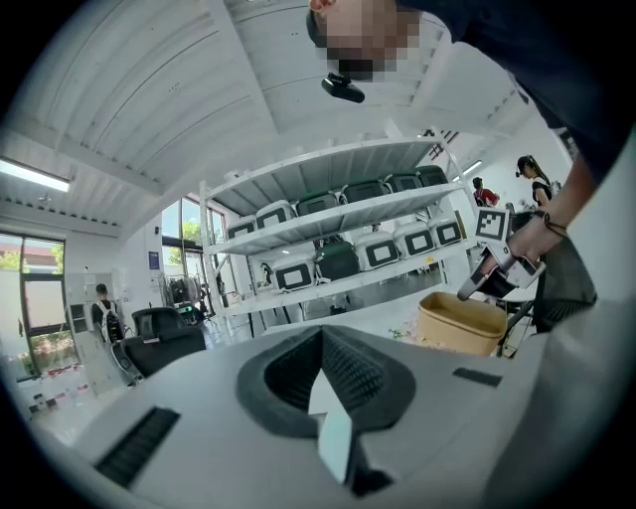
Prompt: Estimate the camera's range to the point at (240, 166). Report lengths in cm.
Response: about 152.8 cm

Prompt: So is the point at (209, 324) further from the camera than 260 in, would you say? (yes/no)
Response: no

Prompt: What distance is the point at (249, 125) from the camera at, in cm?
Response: about 133.3 cm

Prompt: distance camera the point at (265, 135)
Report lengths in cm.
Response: about 144.6 cm

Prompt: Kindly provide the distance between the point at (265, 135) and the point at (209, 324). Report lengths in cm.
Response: about 481.9 cm

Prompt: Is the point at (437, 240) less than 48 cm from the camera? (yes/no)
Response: no

